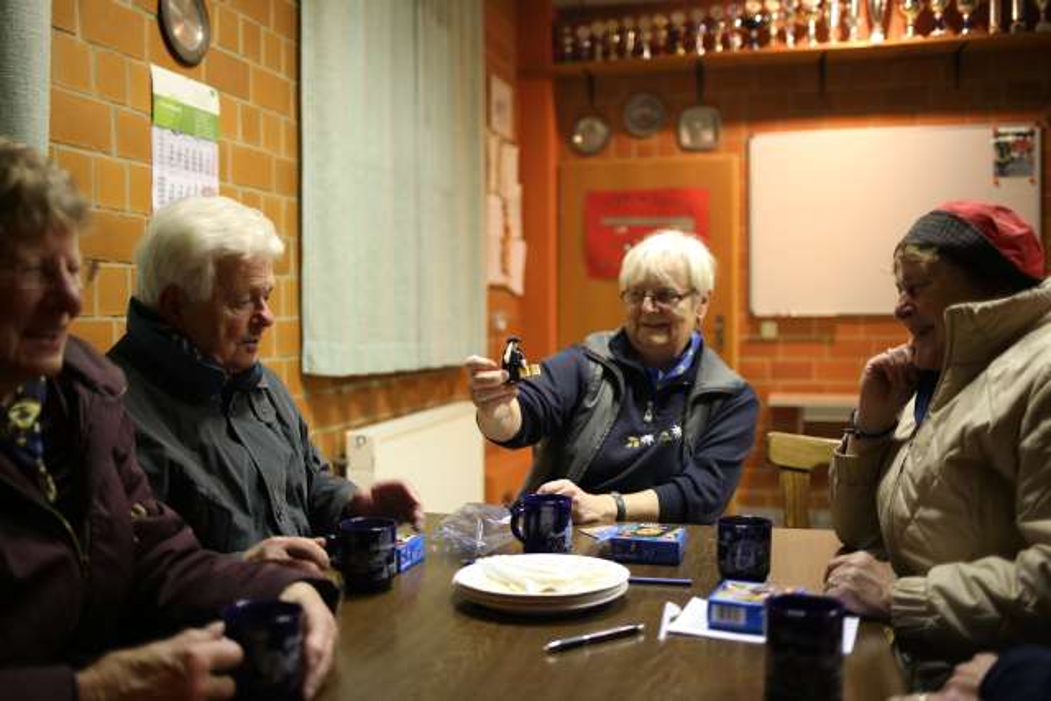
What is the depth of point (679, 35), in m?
4.730
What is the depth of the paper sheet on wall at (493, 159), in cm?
450.4
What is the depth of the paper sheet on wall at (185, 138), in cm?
225.8
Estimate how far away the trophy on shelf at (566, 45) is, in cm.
489.8
